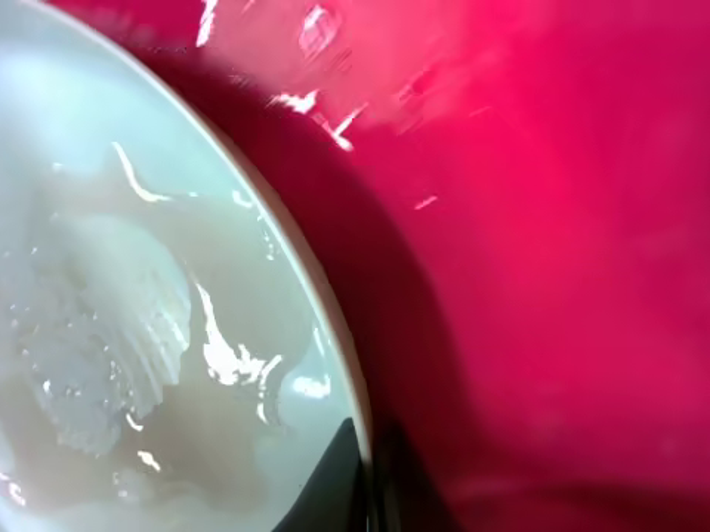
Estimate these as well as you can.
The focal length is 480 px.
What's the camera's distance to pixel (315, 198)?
89 mm
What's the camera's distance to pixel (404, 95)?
81 mm
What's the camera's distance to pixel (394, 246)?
87 mm
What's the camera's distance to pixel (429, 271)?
87 mm
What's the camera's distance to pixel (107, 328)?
108 mm
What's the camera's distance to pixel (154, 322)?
103 mm
